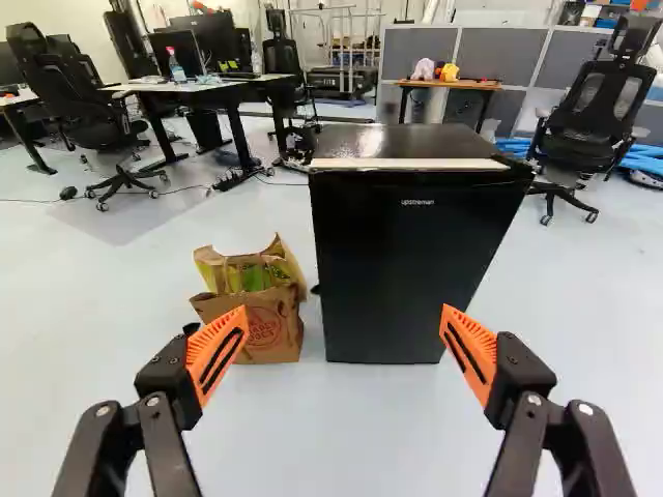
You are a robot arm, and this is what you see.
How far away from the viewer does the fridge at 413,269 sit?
~0.649 m.
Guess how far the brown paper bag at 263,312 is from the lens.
~0.900 m.
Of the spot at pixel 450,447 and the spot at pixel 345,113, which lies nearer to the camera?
The spot at pixel 450,447.
